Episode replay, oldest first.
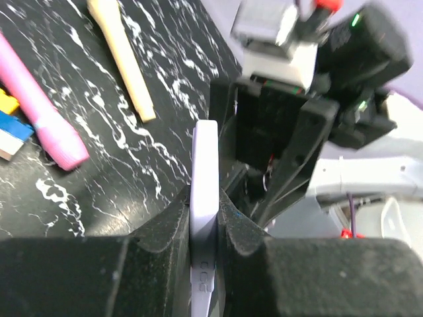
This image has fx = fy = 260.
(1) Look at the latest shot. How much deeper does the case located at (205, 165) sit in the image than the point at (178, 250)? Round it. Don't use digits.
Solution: five centimetres
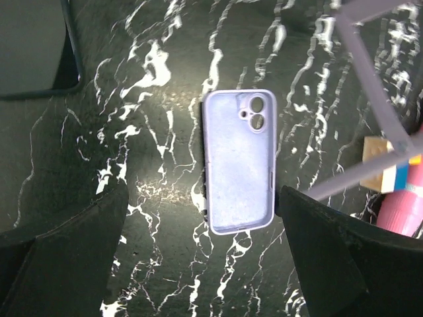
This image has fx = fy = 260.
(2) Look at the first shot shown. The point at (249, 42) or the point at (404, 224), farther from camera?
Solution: the point at (404, 224)
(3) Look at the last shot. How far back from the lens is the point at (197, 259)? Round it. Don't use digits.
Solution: twenty-nine centimetres
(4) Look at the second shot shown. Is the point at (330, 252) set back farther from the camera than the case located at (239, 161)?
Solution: no
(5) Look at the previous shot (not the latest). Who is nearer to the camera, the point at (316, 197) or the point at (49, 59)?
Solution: the point at (49, 59)
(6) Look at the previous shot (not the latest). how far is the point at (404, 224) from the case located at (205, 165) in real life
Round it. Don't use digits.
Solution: one hundred forty-one centimetres
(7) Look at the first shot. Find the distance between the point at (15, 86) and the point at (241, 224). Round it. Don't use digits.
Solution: thirty-five centimetres
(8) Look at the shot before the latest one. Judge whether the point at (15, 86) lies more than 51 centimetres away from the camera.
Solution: no
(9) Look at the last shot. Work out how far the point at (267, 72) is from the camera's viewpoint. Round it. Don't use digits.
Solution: twenty-seven centimetres
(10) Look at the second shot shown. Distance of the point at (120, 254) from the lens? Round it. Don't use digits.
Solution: twenty-six centimetres
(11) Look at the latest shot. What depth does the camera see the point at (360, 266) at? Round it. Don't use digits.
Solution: seven centimetres
